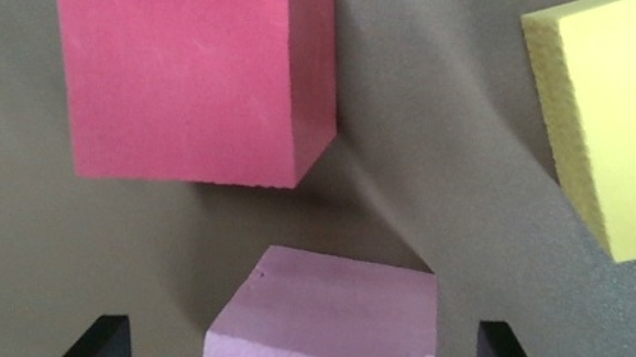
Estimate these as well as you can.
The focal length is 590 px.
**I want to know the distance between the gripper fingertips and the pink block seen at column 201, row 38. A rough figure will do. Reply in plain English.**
Straight-line range from the fingertips to the pink block seen at column 201, row 38: 9 cm.

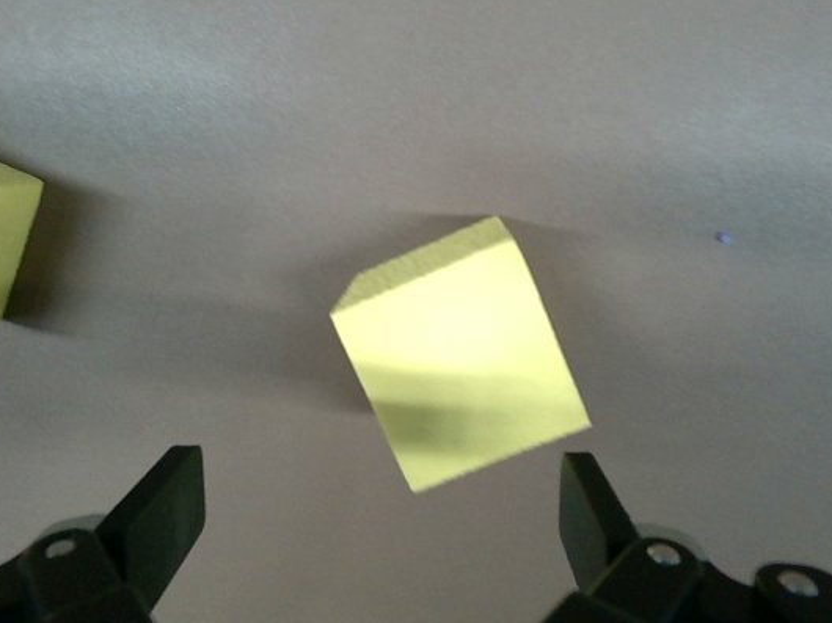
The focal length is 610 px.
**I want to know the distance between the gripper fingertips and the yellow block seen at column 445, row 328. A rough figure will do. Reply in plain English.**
Straight-line range from the fingertips to the yellow block seen at column 445, row 328: 5 cm.

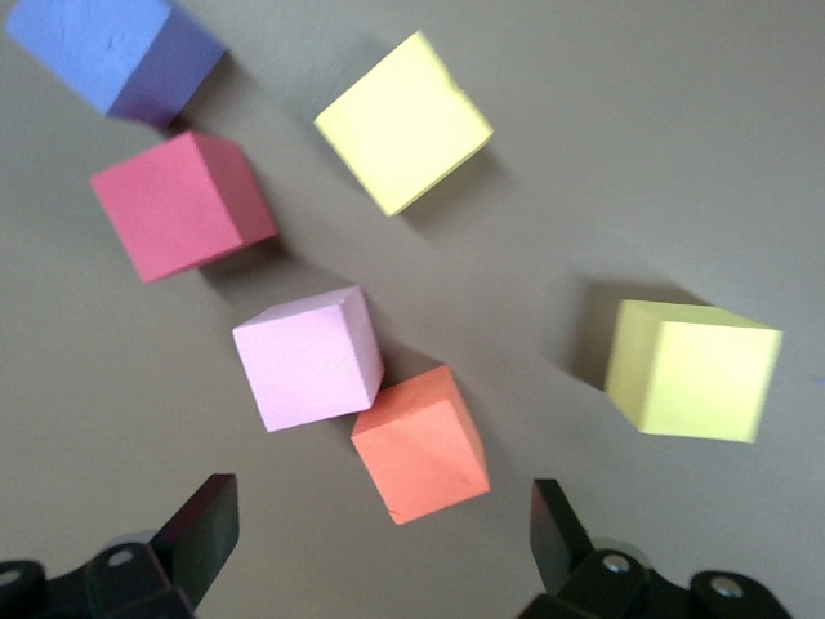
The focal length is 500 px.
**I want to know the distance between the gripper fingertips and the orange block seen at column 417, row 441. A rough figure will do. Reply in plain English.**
Straight-line range from the fingertips to the orange block seen at column 417, row 441: 11 cm.

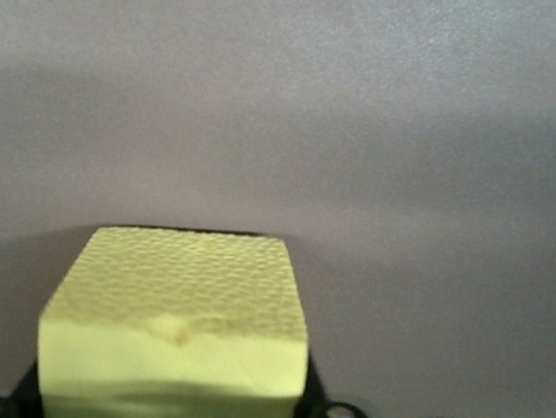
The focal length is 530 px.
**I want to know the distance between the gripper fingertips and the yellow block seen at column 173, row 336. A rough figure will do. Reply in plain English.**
Straight-line range from the fingertips to the yellow block seen at column 173, row 336: 5 cm.

